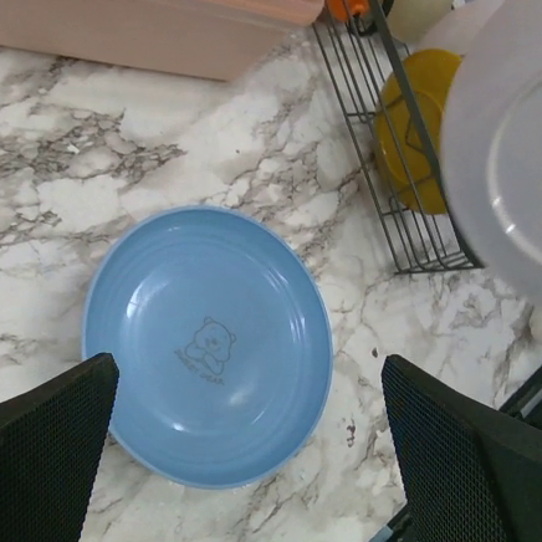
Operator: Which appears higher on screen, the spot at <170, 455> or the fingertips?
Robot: the fingertips
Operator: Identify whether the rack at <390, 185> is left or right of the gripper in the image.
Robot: right
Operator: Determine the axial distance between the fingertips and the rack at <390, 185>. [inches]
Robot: 13.0
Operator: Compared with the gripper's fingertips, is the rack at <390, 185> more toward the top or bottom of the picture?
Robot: top
